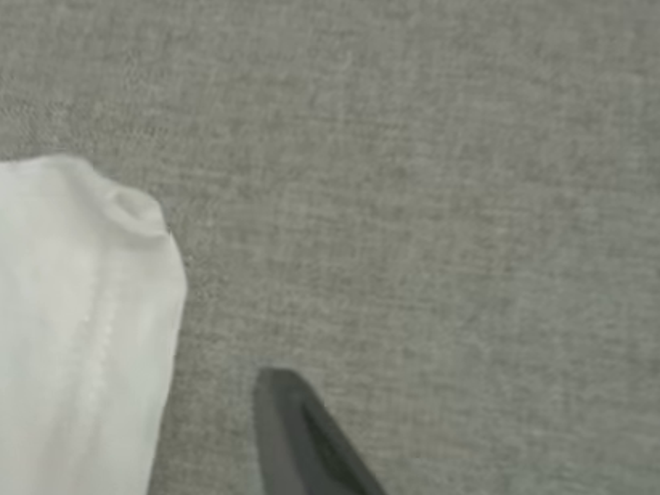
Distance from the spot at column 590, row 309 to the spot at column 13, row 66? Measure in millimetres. 111 mm
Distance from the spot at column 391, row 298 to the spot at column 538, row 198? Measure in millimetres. 32 mm
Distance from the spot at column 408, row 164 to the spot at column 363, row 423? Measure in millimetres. 48 mm
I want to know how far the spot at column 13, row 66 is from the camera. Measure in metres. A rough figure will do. 0.15 m
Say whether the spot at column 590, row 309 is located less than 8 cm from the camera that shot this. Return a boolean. False
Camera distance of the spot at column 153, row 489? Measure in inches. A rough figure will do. 5 in
